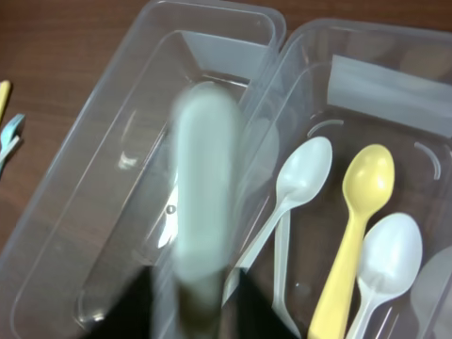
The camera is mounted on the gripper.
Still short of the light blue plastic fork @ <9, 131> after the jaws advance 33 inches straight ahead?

no

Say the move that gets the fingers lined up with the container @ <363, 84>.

Translate 4.7 inches to the right and 1.4 inches up.

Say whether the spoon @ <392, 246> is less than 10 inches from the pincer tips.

yes

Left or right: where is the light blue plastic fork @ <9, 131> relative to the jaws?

Left, that's it.

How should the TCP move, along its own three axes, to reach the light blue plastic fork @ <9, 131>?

In the end effector's own frame, reaching the light blue plastic fork @ <9, 131> takes a move of 10.6 inches to the left, 2.4 inches down and 13.7 inches forward.

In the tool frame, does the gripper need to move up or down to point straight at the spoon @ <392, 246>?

In the gripper's frame, pointing straight at the spoon @ <392, 246> requires the gripper to move down.

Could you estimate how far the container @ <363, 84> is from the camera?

Somewhere near 8.5 inches.

